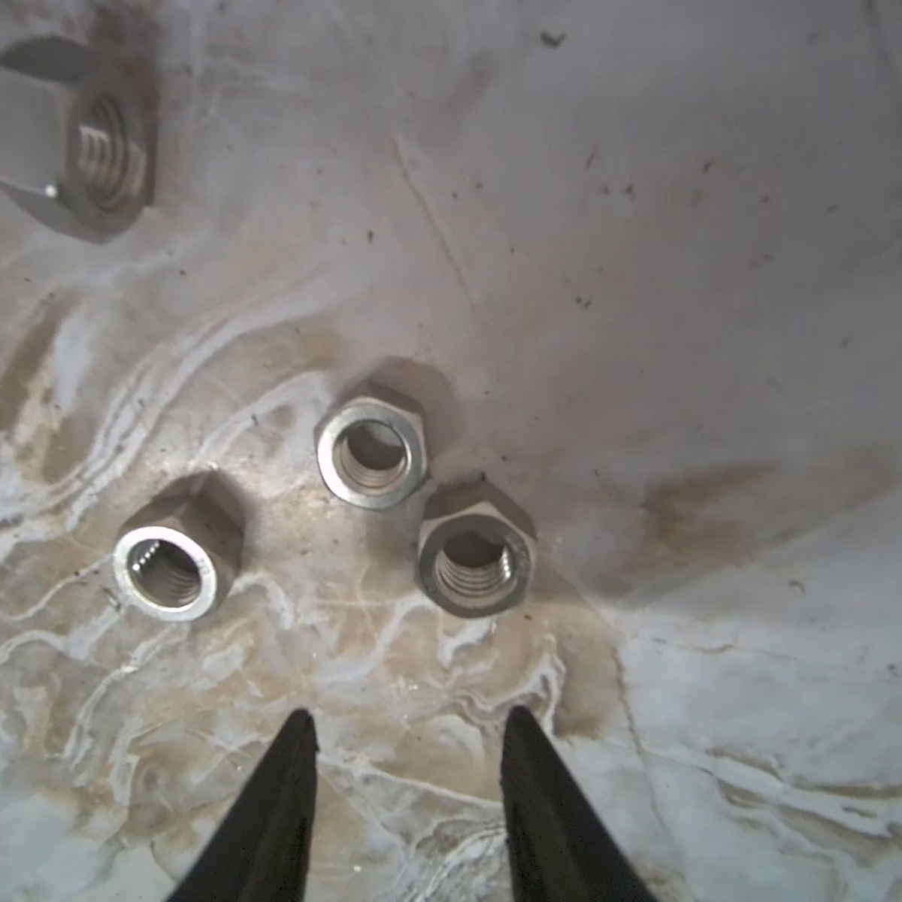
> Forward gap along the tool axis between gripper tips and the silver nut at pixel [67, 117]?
Approximately 0.023m.
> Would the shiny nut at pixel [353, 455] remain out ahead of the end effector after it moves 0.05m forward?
no
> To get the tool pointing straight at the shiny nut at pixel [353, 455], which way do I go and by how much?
Approximately 0.011m left and 0.038m up.
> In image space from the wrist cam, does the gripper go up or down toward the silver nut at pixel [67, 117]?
I'd say up.
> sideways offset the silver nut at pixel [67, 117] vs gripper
About 0.047m left, I think.
